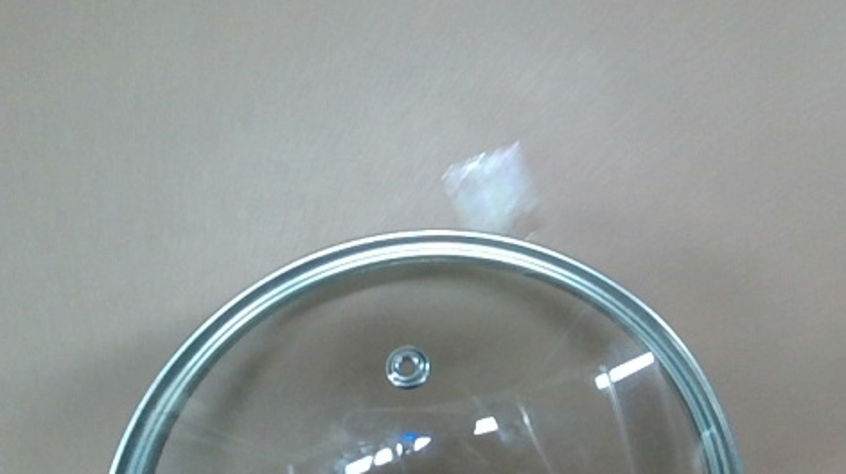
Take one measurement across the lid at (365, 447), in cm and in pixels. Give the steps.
True size ≈ 15.7 cm
Opposite edges: (116, 461), (728, 429)
Size in pixels = √((728 - 116)² + (461 - 429)²) = 613 px
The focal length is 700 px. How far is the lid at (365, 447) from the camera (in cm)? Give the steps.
Distance from the camera = focal length · true size / size in pixels = 700 · 15.7 / 613 = 17.9 cm
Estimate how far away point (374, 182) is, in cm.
21.1
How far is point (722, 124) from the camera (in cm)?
22.5
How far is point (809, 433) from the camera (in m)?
0.241
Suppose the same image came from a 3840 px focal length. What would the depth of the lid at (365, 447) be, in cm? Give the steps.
Distance from the camera = focal length · true size / size in pixels = 3840 · 15.7 / 613 = 98.3 cm
